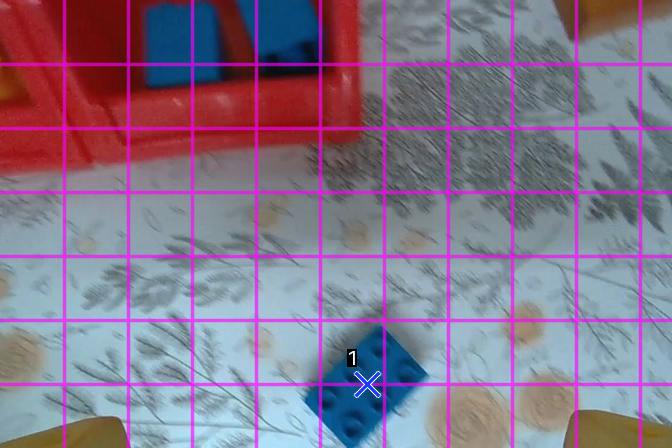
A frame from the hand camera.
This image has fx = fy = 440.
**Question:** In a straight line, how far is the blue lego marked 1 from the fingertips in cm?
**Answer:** 10.0

